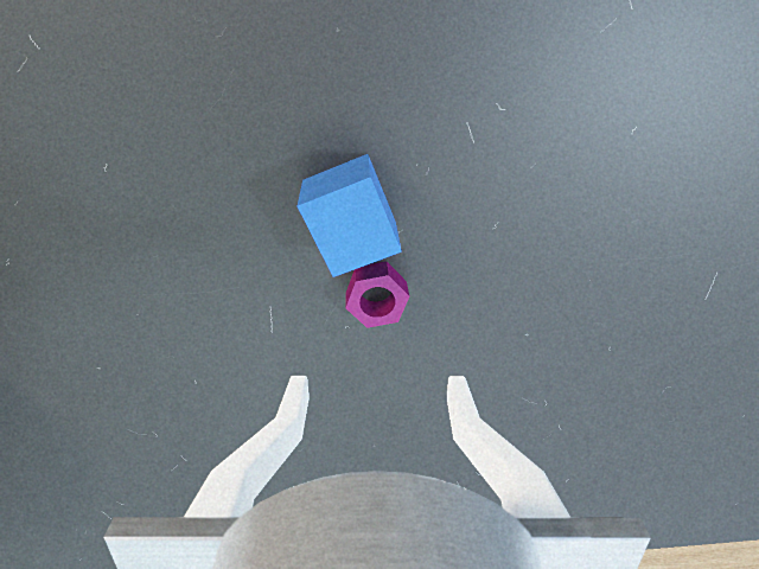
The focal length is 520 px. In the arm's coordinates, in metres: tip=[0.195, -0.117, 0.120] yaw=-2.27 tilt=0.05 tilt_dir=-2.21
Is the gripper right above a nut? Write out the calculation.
Nut: pixel (376, 308)
Spot straight below the gripper: (368, 259)
Gap right in the picture ≈ 0.005 m
Gap up in the picture ≈ -0.048 m
Picture right, in the arm's axes = (cos(yaw), sin(yaw)) = (cos(-2.27), sin(-2.27)) = (-0.644, -0.765)
Picture up, in the arm's axes = (-sin(yaw), cos(yaw)) = (0.765, -0.644)
Move = gap right · picture right + gap up · picture up = 0.005 · (-0.644, -0.765) + (-0.048) · (0.765, -0.644) = (-0.040, 0.027) m
Target = tip + move = (0.195, -0.117) + (-0.040, 0.027) = (0.155, -0.090) m
Length of the move = √((-0.040)² + 0.027²) = 0.048 m
Lined up (within 0.02 m)? 0.048 ≥ 0.02, so no
